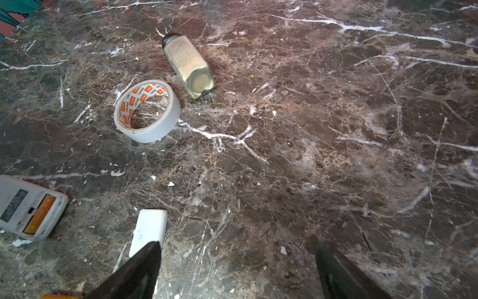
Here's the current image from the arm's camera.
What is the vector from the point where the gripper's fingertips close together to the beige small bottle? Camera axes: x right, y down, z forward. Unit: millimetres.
(-65, -166, 136)
